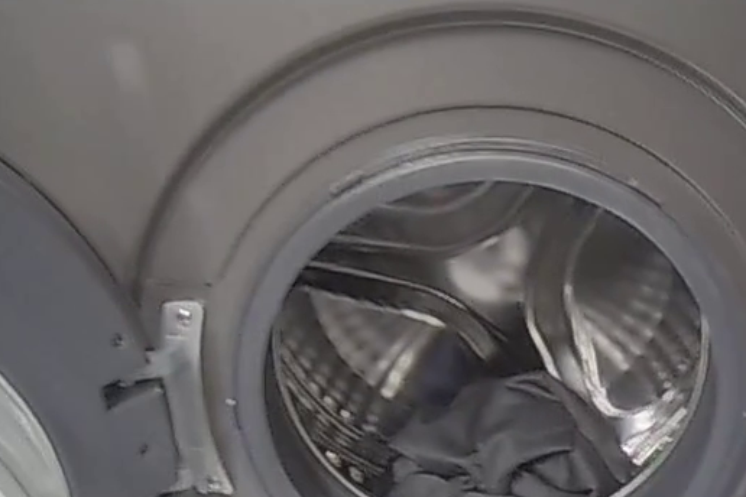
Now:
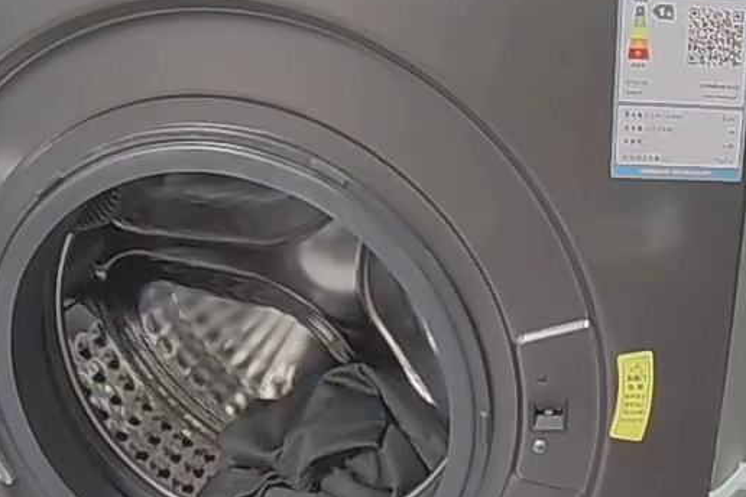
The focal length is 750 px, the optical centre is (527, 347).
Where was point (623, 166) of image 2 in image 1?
out of view
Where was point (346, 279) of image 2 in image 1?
[493, 289]
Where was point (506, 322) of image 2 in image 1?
out of view
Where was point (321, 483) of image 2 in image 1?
[512, 487]
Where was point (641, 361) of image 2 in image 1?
out of view
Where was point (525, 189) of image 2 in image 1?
out of view
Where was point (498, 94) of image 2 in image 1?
out of view
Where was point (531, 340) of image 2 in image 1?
out of view
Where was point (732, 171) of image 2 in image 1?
out of view
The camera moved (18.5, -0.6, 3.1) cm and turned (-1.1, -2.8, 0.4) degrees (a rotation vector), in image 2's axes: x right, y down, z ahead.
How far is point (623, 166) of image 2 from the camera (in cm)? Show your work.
Same point in image 1: out of view, so can't triangulate
Depth ≈ 36.7 cm
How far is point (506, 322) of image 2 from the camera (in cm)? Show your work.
Same point in image 1: out of view, so can't triangulate
Depth ≈ 41.4 cm
